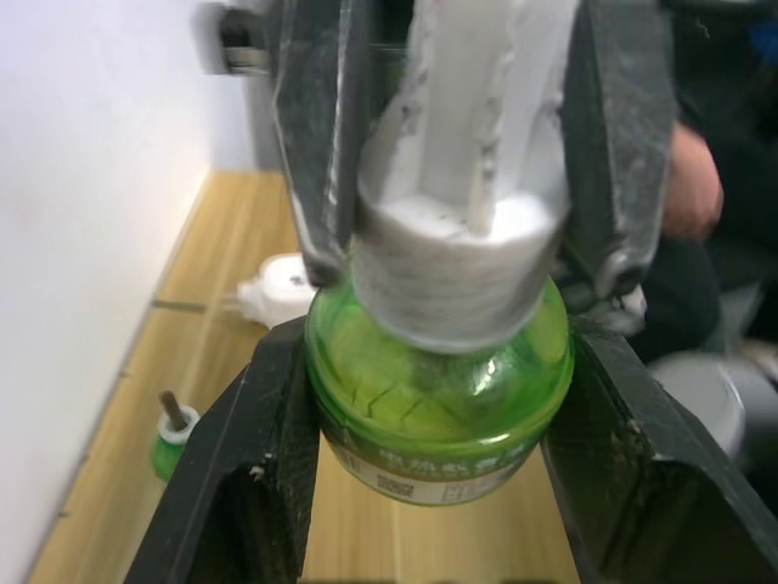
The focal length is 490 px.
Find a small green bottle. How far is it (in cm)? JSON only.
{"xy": [433, 428], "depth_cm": 6.2}
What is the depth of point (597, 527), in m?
0.067
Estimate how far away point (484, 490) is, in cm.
7.7
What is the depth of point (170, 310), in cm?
40.8
